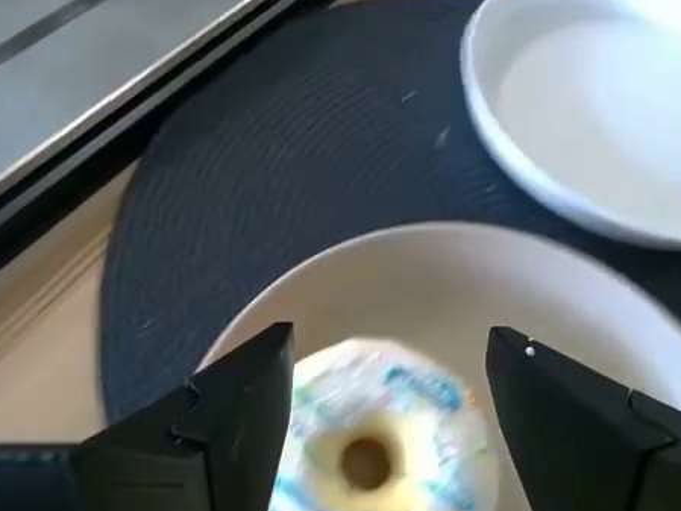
> Depth estimate for the white-iced donut at pixel (369, 449), please.
Approximately 15.4 centimetres.
> How far into the scene is the spot at (270, 93), counting from the camera?
Roughly 26.6 centimetres from the viewpoint.
> Estimate how far from the lens the spot at (8, 266) is.
21.8 centimetres or so.
